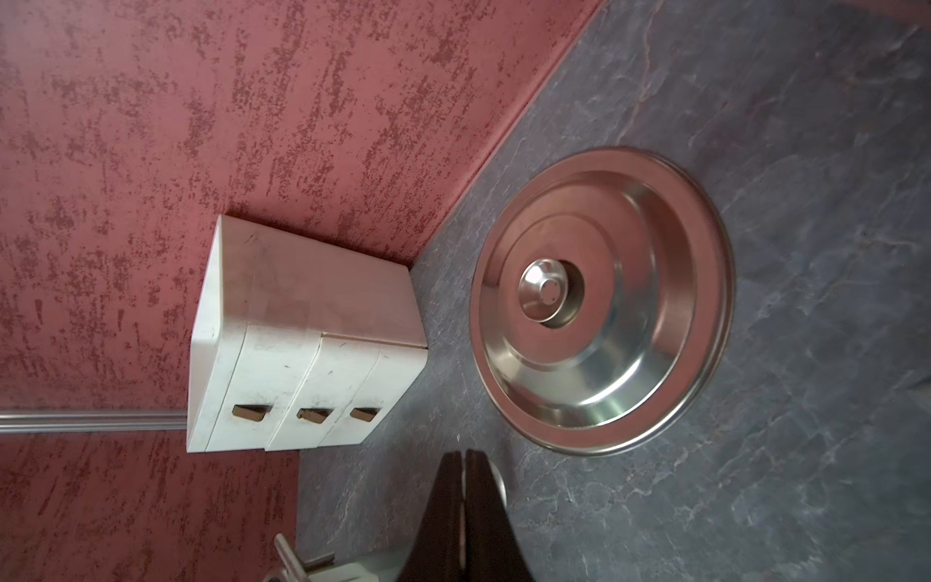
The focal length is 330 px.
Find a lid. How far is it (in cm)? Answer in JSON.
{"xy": [599, 312], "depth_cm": 26.8}
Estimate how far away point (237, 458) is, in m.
0.83
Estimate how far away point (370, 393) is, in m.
0.48
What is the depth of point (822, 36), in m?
0.20
